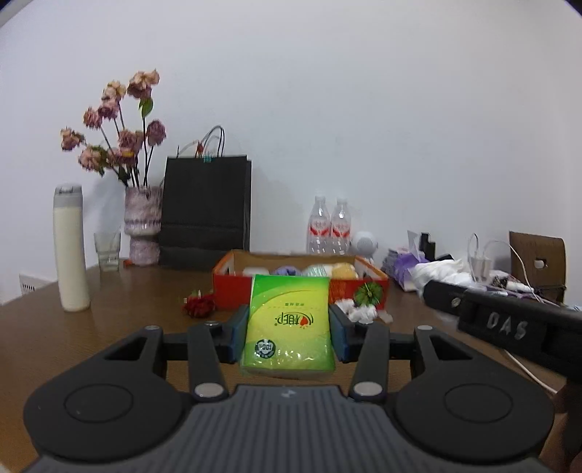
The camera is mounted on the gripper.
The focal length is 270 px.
Give me the depth of point x=473, y=102. In cm, please.
77.4 cm
what's the real distance point x=160, y=112 to point x=442, y=221
In cm, please.
105.6 cm
How far is point x=174, y=85 from me, looking through this camera? In cm, please.
76.9 cm
Tell me the distance from the viewpoint to point x=160, y=112. In cm, please.
78.4 cm
